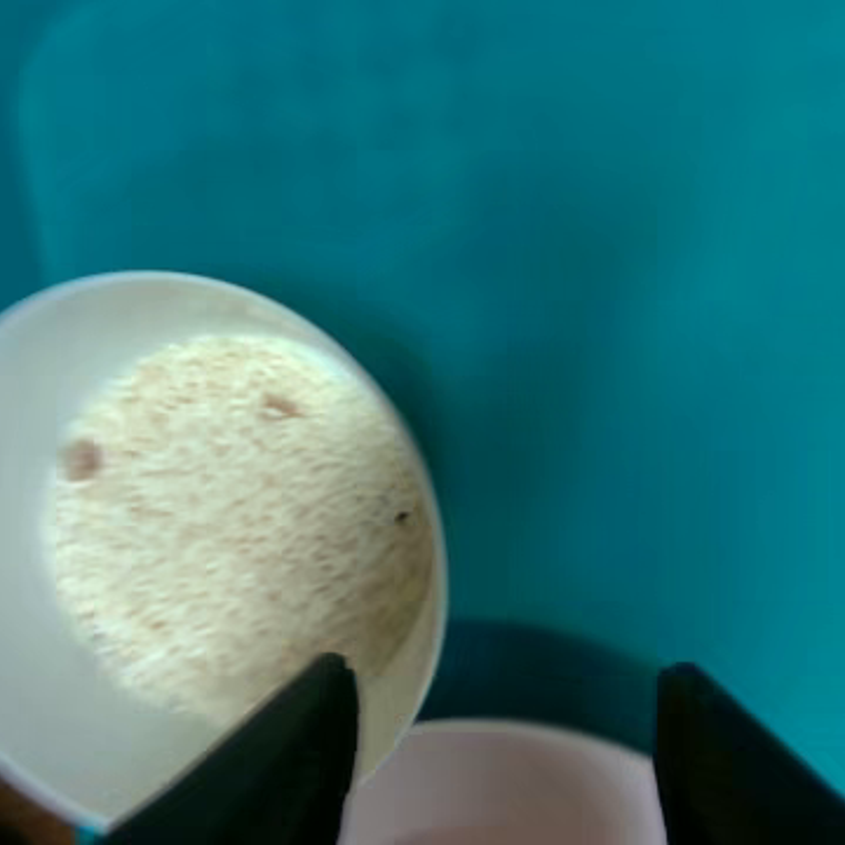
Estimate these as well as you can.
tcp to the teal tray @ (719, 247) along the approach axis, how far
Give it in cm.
11.1 centimeters.
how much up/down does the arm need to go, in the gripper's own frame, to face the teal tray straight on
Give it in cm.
Up: 3.0 centimeters.
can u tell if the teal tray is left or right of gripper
Right.
